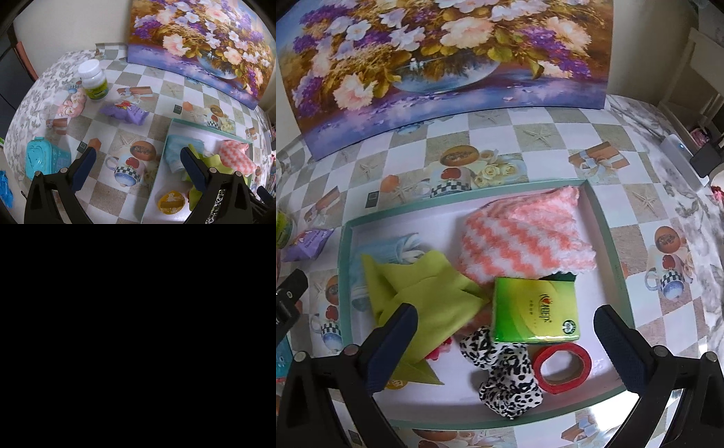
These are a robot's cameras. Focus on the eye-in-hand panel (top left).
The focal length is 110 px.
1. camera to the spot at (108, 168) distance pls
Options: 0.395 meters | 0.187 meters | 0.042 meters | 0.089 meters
0.187 meters
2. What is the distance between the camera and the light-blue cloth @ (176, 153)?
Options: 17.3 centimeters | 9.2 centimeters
17.3 centimeters
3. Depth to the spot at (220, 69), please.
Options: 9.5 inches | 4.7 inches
9.5 inches
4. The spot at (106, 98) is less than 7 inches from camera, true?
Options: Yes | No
No
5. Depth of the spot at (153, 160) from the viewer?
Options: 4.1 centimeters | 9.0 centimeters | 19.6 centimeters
19.6 centimeters
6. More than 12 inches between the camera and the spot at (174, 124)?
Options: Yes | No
No
